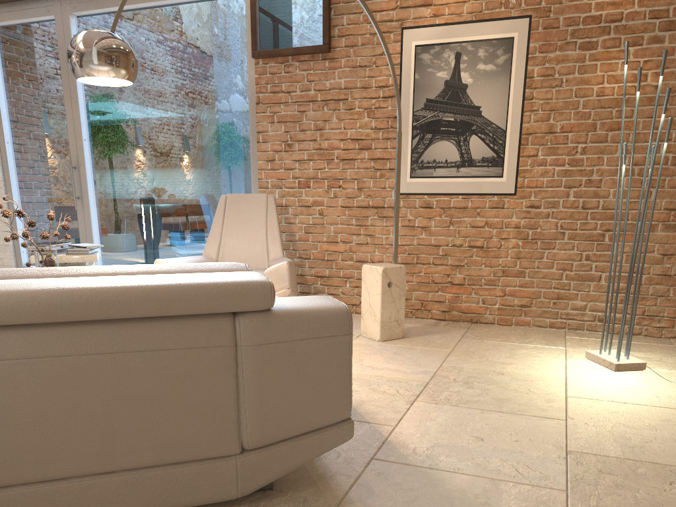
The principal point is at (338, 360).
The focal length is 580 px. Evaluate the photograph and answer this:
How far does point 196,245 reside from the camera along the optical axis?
546cm

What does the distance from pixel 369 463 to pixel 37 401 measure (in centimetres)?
116

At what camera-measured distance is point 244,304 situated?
1642mm

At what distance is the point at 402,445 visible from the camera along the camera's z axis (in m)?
2.32

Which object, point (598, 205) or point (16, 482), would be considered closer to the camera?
point (16, 482)

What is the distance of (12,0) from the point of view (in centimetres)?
539

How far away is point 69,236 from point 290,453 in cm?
232

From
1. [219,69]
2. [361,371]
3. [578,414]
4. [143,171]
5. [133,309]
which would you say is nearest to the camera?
[133,309]

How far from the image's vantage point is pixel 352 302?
4938 millimetres

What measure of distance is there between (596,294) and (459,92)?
179 cm

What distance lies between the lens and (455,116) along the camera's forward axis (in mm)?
4259

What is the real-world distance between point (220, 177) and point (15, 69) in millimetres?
2493

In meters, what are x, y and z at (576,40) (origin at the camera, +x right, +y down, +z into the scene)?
(1.61, -2.16, 3.89)

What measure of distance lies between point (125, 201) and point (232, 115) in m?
1.43

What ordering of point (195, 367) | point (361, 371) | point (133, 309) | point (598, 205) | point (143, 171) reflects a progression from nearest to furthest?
point (133, 309), point (195, 367), point (361, 371), point (598, 205), point (143, 171)

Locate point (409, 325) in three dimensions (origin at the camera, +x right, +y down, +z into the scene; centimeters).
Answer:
(56, -27, 451)

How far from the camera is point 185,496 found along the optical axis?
1744 mm

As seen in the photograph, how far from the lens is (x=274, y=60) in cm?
465

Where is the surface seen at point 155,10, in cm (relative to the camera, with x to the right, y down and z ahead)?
(-159, -305, 500)

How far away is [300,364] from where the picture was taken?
1.74 m

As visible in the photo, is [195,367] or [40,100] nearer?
[195,367]

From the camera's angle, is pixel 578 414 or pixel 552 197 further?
pixel 552 197

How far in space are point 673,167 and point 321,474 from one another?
3397mm
